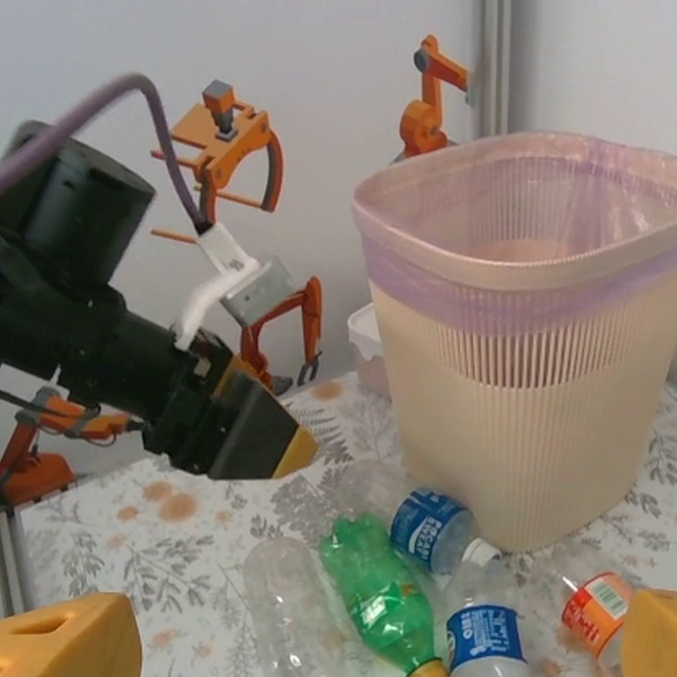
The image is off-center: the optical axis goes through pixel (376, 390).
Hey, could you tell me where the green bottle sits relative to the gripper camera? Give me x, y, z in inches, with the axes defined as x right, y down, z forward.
0.5, 6.7, 19.4
